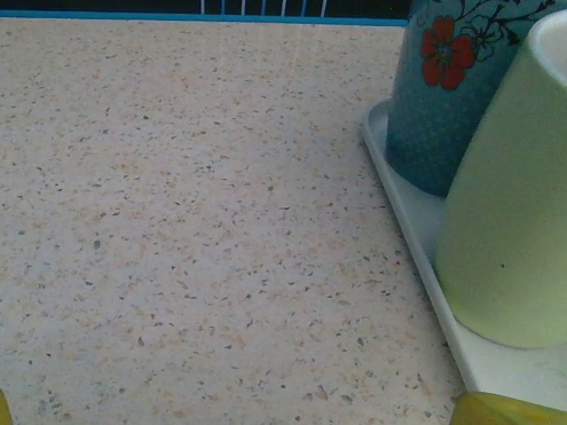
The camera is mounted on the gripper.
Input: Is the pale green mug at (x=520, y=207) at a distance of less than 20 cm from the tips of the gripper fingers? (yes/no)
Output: Yes
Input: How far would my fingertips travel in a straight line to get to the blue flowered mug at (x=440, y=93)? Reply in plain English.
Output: Straight-line range from the fingertips to the blue flowered mug at (x=440, y=93): 17.2 cm.
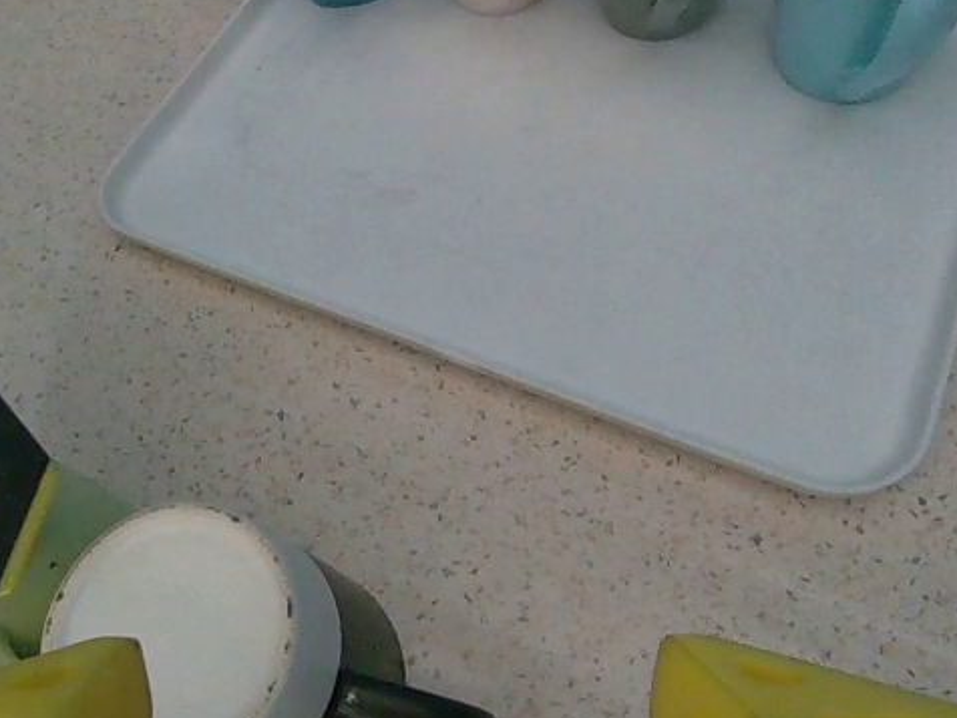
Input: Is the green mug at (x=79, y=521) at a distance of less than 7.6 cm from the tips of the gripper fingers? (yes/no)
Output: No
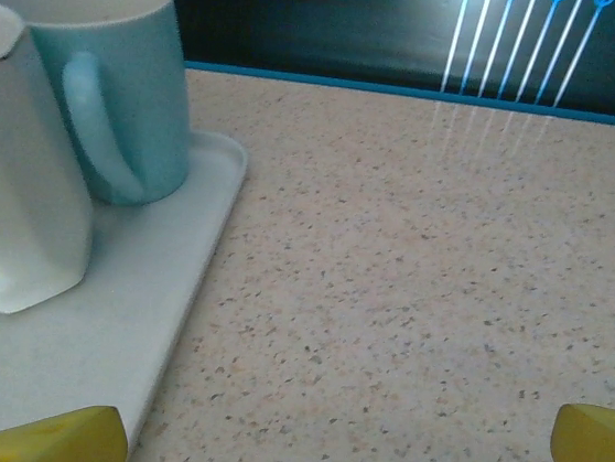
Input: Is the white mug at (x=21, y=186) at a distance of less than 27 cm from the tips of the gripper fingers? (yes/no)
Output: Yes
